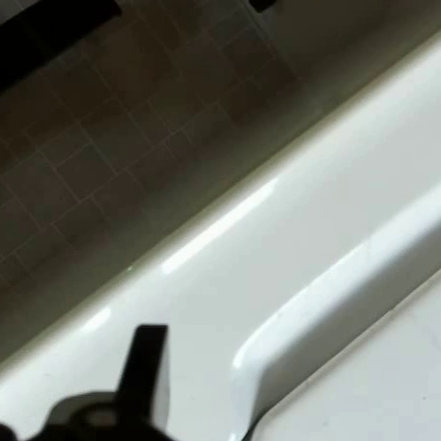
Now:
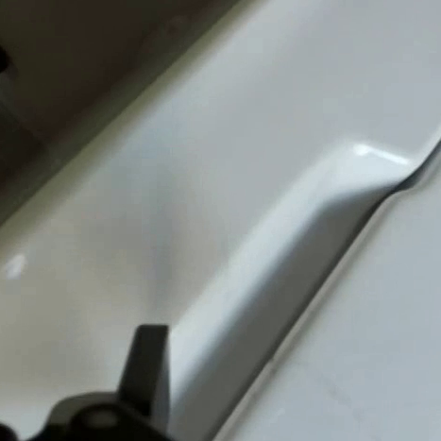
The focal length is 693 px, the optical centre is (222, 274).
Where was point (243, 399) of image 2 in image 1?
[364, 331]
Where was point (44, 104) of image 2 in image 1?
[303, 39]
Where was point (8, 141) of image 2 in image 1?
[266, 69]
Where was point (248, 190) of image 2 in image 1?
[399, 187]
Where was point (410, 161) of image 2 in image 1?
out of view
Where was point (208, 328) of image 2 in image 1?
[349, 278]
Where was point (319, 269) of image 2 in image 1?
out of view
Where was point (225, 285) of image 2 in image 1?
[368, 251]
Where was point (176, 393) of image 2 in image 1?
[318, 316]
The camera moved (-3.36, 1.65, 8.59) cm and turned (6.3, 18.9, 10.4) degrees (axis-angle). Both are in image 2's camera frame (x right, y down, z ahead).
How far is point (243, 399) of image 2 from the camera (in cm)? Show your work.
Same point in image 1: (364, 331)
Lens distortion: small
Without the rotation = (364, 331) rotated by (-6.3, -18.9, -10.4) degrees = (149, 402)
Parallax in x = 149 − 243 = -94 px
Pixels from centre = 149 − 222 = -73 px
Depth = (focal length × move right − pixels from centre × move ahead) ÷ parallax = (693 × (-3.36) − (-73) × 8.59) ÷ (-94) = (-2328.48 − (-627.07)) ÷ (-94) = -1701.41 ÷ (-94) = 18.1 cm
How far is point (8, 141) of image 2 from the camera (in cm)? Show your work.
Same point in image 1: (266, 69)
Lens distortion: small
Without the rotation = (266, 69) rotated by (-6.3, -18.9, -10.4) degrees = (4, 160)
Parallax in y = 160 − 141 = 19 px
Pixels from centre = 160 − 274 = -114 px
Depth = (focal length × move down − pixels from centre × move ahead) ÷ parallax = (693 × 1.65 − (-114) × 8.59) ÷ 19 = (1143.45 − (-979.26)) ÷ 19 = 2122.71 ÷ 19 = 111.7 cm
